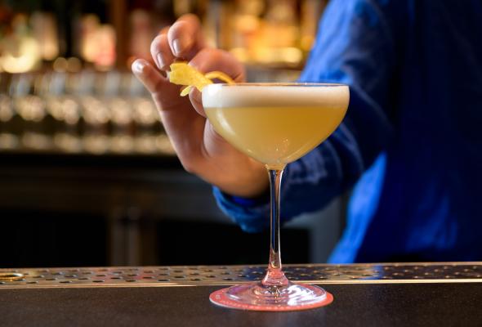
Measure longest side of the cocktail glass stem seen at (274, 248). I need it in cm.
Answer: 8.4 cm
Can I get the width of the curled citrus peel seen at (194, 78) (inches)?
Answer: 0.8 in
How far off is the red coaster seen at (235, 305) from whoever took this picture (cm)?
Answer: 81.1 cm
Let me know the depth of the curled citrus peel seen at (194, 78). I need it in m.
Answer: 0.867 m
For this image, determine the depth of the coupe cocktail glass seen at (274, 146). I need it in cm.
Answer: 89.3 cm
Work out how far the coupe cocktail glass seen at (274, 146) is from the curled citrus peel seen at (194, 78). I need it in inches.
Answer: 3.1 in
